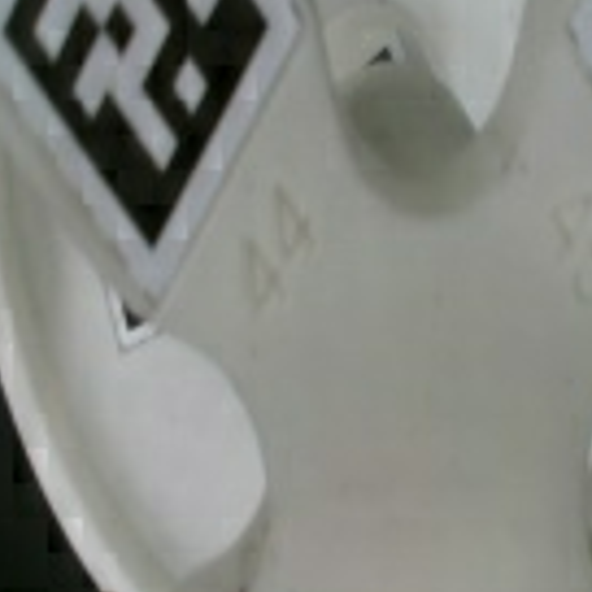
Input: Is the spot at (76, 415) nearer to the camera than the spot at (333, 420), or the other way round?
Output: the spot at (333, 420)
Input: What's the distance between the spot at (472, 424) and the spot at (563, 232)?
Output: 1.7 cm
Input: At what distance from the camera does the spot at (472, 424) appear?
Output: 8.2 cm
